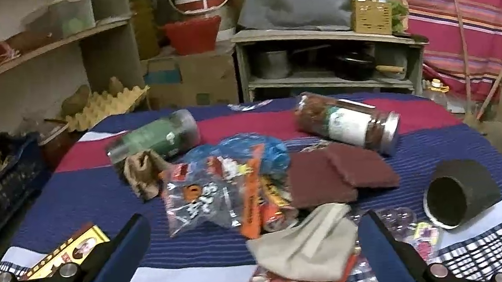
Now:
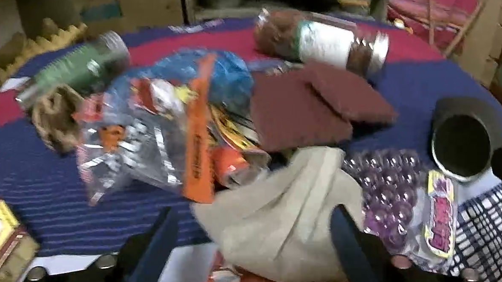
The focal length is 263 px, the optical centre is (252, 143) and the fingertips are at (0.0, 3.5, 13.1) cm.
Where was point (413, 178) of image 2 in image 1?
[403, 228]
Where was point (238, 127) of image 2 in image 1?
[279, 190]
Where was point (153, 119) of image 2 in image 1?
[221, 183]
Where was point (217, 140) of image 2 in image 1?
[264, 199]
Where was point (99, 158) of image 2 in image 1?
[183, 206]
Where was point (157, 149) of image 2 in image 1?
[224, 203]
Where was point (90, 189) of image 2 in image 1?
[172, 226]
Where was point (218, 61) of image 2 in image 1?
[266, 145]
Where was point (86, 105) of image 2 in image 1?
[172, 170]
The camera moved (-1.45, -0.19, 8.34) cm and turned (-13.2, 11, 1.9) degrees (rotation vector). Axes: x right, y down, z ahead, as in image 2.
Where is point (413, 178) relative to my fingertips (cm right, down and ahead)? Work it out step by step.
Match in image 1: (403, 228)
Lens distortion: noticeable, but triangulation still works here
Corrected for the turn = (403, 228) rotated by (13.2, -11, -1.9) degrees = (339, 157)
Shift in x = 339 - 413 = -74 px
Pixels from centre = 339 - 252 = 87 px
Depth = (focal length · move right - pixels from centre · move ahead) / shift = (263 · (-1.45) - 87 · 8.34) / (-74) = (-381.35 - 725.58) / (-74) = -1106.93 / (-74) = 15.0 cm
Right of the camera ≈ 10.6 cm
Down from the camera ≈ 2.3 cm
From the fingertips = (right, down, depth) - fingertips = (10.6, 2.3, 15.0) - (0.0, 3.5, 13.1) = (10.6, -1.2, 1.9) cm
Would the fingertips close on that exact spot? no
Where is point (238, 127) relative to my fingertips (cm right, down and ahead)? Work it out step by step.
Match in image 1: (279, 190)
Lens distortion: small
Corrected for the turn = (279, 190) rotated by (13.2, -11, -1.9) degrees = (229, 129)
Shift in x = 229 - 238 = -9 px, too small to triangulate
Estimated depth ≈ 18.7 cm
Right of the camera = (x - centre x) · depth / focal length = (238 - 252) · 18.7 / 263 = -1.0 cm
Down from the camera = (y - centre y) · depth / focal length = (127 - 143) · 18.7 / 263 = -1.1 cm
From the fingertips = (right, down, depth) - fingertips = (-1.0, -1.1, 18.7) - (0.0, 3.5, 13.1) = (-1.0, -4.6, 5.6) cm
Would the fingertips close on that exact spot? no
